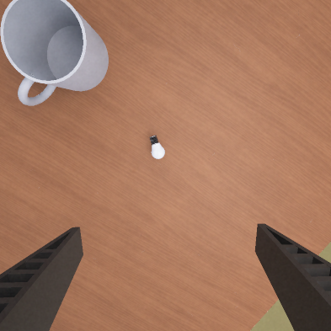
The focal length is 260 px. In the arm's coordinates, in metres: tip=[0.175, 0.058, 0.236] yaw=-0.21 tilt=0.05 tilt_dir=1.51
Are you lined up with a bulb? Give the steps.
Bulb: at (156, 147)
Going straight down, the gripper lands at: (168, 155)
Error right in the picture ≈ -0.017 m
Error up in the picture ≈ 0.014 m
Picture right, in the arm's axes = (cos(yaw), sin(yaw)) = (cos(-0.21), sin(-0.21)) = (0.978, -0.208)
Picture up, in the arm's axes = (-sin(yaw), cos(yaw)) = (0.208, 0.978)
Move = error right × picture right + error up × picture up = -0.017 × (0.978, -0.208) + 0.014 × (0.208, 0.978) = (-0.014, 0.017) m
New position = tip + move = (0.175, 0.058) + (-0.014, 0.017) = (0.161, 0.075) m
Distance to move = √((-0.014)² + 0.017²) = 0.022 m
Lined up (within 0.02 m)? 0.022 ≥ 0.02, so no
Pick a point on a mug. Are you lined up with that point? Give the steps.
Mug: at (51, 46)
Going straight down, the gripper lands at: (168, 155)
Error right in the picture ≈ -0.157 m
Error up in the picture ≈ 0.154 m
Picture right, in the arm's axes = (cos(yaw), sin(yaw)) = (cos(-0.21), sin(-0.21)) = (0.978, -0.208)
Picture up, in the arm's axes = (-sin(yaw), cos(yaw)) = (0.208, 0.978)
Move = error right × picture right + error up × picture up = -0.157 × (0.978, -0.208) + 0.154 × (0.208, 0.978) = (-0.122, 0.183) m
New position = tip + move = (0.175, 0.058) + (-0.122, 0.183) = (0.053, 0.241) m
Distance to move = √((-0.122)² + 0.183²) = 0.220 m
Lined up (within 0.02 m)? 0.220 ≥ 0.02, so no
